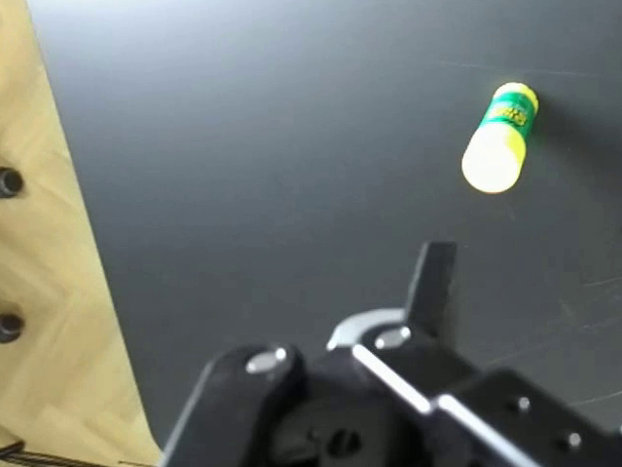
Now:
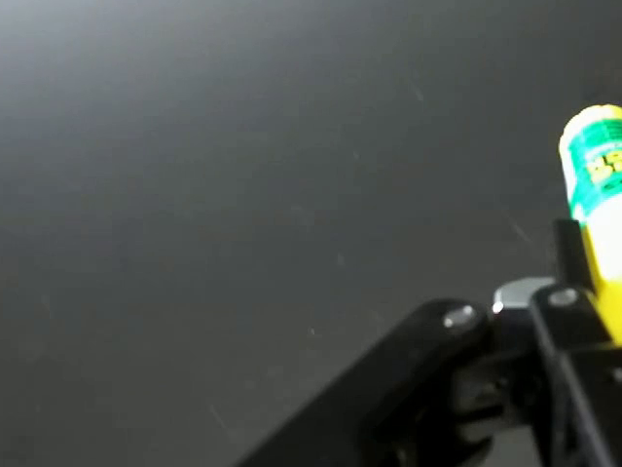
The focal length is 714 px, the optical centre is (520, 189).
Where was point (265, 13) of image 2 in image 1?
[422, 155]
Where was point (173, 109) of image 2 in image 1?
[352, 203]
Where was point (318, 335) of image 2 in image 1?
hidden
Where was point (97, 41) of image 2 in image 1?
[314, 158]
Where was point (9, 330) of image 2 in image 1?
[212, 325]
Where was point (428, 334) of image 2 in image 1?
on the gripper
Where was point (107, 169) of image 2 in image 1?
[302, 233]
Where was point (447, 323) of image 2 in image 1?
on the gripper
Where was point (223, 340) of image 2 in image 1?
hidden
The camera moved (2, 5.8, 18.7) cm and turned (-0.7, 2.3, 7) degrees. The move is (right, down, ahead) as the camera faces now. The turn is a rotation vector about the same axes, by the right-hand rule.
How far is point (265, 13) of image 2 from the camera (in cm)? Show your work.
Same point in image 1: (422, 155)
Lens distortion: small
With the camera's turn undone = (422, 155) rotated by (0.7, -2.3, -7) degrees = (389, 160)
Shift in y = 160 - 13 = 147 px
Pixels from centre = 160 - 189 = -29 px
Depth = (focal length · move down - pixels from centre · move ahead) / shift = (714 · 5.8 - (-29) · 18.7) / 147 = (4141.2 - (-542.3)) / 147 = 4683.5 / 147 = 31.9 cm
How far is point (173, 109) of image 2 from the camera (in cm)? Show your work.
Same point in image 1: (352, 203)
Lens distortion: small
With the camera's turn undone = (352, 203) rotated by (0.7, -2.3, -7) degrees = (324, 217)
Shift in x = 324 - 173 = 151 px
Pixels from centre = 324 - 520 = -196 px
Depth = (focal length · move right - pixels from centre · move ahead) / shift = (714 · 2 - (-196) · 18.7) / 151 = (1428 - (-3665.2)) / 151 = 5093.2 / 151 = 33.7 cm
